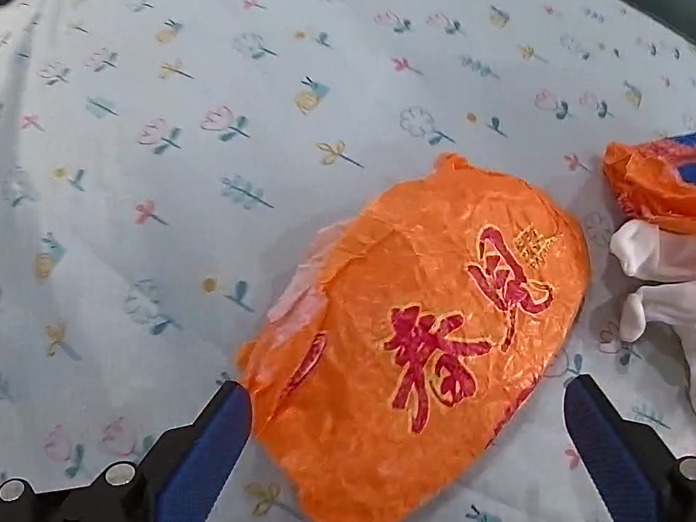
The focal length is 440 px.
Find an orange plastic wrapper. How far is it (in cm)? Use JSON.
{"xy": [424, 314], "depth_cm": 12.6}
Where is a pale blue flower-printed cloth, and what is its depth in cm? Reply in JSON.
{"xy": [81, 196], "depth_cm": 14.9}
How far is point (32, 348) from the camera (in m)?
0.12
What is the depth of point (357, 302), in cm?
12.7
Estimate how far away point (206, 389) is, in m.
0.13
